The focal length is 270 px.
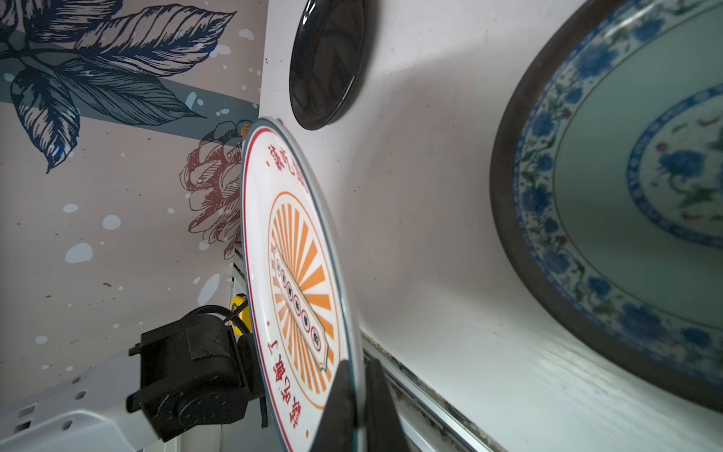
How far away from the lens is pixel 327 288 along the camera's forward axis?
0.119 m

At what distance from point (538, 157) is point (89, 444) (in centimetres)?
34.5

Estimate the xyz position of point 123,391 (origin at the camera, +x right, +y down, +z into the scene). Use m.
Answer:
(-0.185, 0.120, 0.212)

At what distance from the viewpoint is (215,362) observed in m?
0.240

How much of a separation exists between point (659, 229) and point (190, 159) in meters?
0.592

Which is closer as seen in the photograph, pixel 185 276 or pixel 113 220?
pixel 113 220

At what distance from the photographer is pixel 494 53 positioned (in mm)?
159

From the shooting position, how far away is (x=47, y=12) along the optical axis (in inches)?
14.14

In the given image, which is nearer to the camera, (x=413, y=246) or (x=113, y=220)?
(x=413, y=246)

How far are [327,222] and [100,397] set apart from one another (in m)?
0.254

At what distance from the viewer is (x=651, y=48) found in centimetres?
10.8

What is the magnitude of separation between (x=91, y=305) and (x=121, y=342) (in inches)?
3.21

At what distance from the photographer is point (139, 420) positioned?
0.208 meters

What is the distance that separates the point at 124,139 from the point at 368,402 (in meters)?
0.556

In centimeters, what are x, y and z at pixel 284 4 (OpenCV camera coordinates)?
(-11.6, -31.3, 39.8)

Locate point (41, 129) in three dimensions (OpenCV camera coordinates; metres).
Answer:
(-0.455, -0.129, 0.378)

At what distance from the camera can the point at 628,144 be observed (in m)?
0.114

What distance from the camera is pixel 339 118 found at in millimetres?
281

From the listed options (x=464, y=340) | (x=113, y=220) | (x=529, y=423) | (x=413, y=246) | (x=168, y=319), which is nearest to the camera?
(x=529, y=423)

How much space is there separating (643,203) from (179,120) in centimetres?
59.1

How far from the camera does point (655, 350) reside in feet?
0.335

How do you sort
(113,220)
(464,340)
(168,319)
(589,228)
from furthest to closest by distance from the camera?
1. (168,319)
2. (113,220)
3. (464,340)
4. (589,228)
